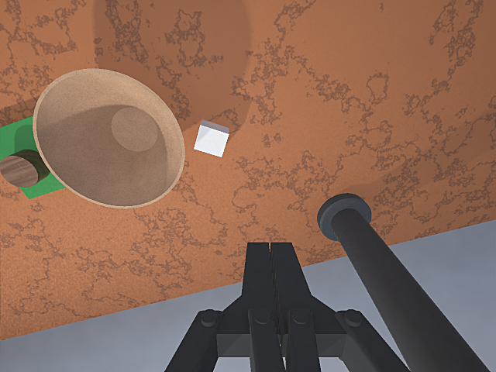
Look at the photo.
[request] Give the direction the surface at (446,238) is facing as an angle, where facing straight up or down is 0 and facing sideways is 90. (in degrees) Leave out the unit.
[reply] 90
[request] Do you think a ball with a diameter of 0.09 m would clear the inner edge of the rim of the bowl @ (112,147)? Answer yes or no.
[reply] yes
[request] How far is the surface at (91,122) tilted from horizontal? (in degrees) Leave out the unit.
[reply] 55
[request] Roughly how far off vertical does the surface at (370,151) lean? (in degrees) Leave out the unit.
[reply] 90
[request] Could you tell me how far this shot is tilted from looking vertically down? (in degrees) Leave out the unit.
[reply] 27
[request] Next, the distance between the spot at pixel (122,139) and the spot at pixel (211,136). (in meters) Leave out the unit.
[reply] 0.13
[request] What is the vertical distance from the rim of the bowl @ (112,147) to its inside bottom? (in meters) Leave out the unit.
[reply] 0.08
